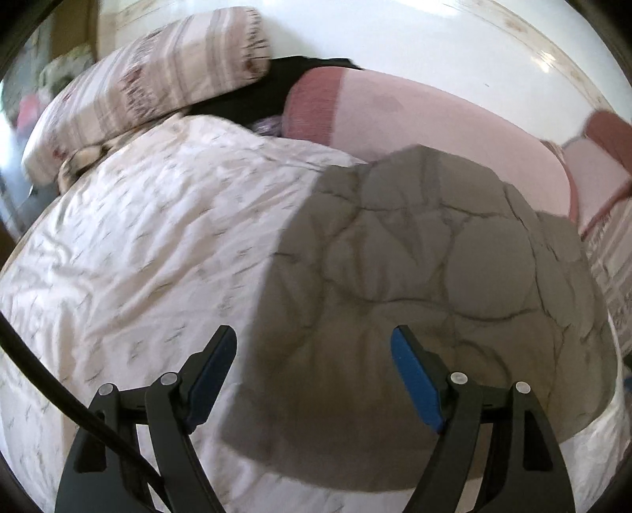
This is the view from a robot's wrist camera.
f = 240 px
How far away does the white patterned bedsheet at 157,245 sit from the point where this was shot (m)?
0.254
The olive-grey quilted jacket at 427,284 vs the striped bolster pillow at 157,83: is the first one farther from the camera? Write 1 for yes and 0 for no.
0
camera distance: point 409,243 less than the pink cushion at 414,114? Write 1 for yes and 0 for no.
1
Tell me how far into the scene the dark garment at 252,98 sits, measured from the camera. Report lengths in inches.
16.9
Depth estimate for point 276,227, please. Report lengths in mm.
310
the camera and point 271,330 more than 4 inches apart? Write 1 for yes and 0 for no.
1
